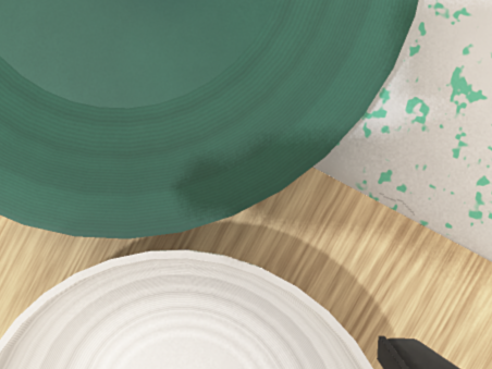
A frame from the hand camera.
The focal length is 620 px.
**Where's the plate at (112, 53) relative to you, gripper frame, all three ways?**
left 0.026 m, up 0.063 m and forward 0.165 m

**If the end effector should aim straight at the surface at (401, 45), what in-plane move is needed?**
right 0.097 m and up 0.066 m

**How far should the end effector advance along its axis to be level with the surface at (401, 45)?**
roughly 0.137 m

